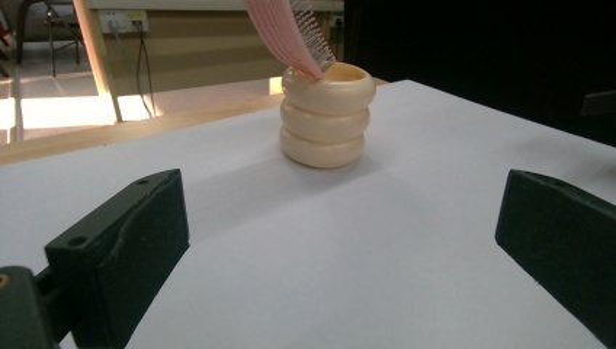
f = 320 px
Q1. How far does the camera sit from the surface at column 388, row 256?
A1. Approximately 25.8 cm.

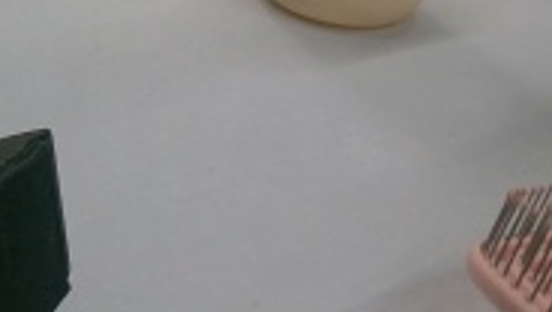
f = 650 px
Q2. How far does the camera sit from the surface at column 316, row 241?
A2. Approximately 22.3 cm.

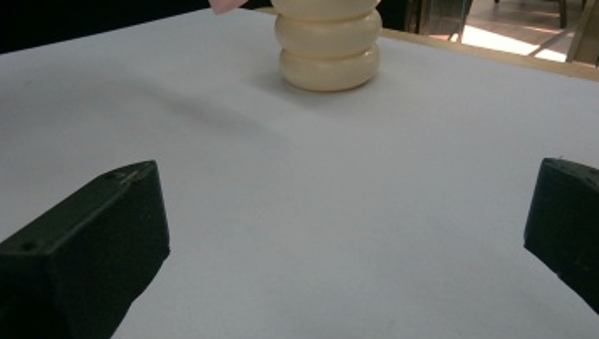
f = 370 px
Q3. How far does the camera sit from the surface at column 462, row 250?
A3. Approximately 18.3 cm.

